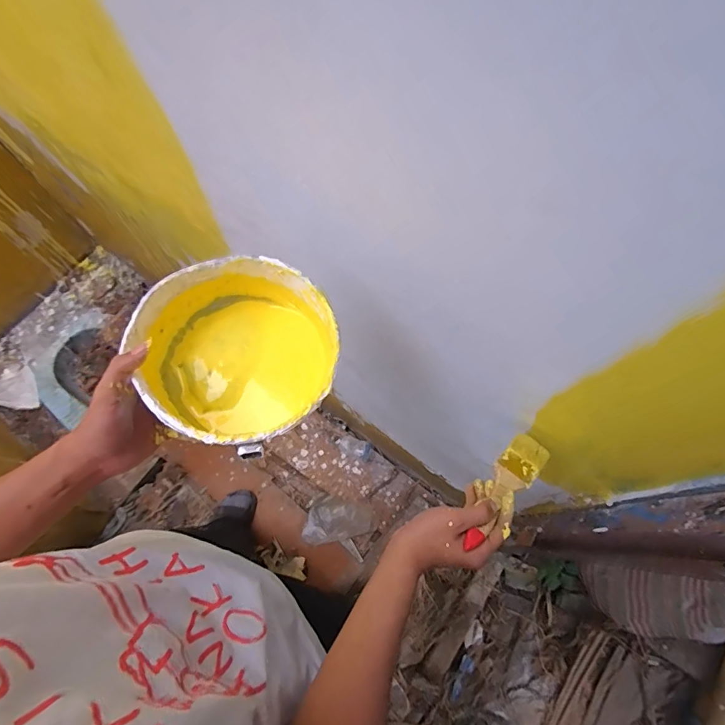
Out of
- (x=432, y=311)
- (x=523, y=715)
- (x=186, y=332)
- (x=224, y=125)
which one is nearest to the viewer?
(x=186, y=332)

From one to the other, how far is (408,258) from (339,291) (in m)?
0.165

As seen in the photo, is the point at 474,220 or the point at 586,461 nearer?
the point at 586,461

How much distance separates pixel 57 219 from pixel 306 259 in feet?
3.143

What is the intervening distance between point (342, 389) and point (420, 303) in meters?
0.308

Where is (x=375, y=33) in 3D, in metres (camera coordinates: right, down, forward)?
(0.016, -0.417, 0.553)

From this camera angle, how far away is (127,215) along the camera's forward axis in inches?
37.43

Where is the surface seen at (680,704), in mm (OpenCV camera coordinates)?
(808, 867, 1107)

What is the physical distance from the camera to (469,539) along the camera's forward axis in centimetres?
43.3

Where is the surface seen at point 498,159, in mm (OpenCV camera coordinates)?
(223, -332, 712)

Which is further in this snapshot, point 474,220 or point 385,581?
point 474,220

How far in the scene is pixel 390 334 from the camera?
99.0cm

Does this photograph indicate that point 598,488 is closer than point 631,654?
Yes

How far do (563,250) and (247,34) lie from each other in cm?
58.9

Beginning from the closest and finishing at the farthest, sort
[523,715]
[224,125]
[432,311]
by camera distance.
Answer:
[224,125]
[432,311]
[523,715]

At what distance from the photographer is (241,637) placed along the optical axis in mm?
394

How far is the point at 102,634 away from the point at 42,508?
14.9 centimetres

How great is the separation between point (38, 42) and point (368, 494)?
1166 mm

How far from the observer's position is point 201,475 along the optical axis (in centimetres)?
131.0

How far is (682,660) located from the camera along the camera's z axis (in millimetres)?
1129

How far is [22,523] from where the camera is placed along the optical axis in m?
0.369

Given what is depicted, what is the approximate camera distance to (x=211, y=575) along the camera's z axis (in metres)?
0.425

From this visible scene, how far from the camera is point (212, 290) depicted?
46.8cm
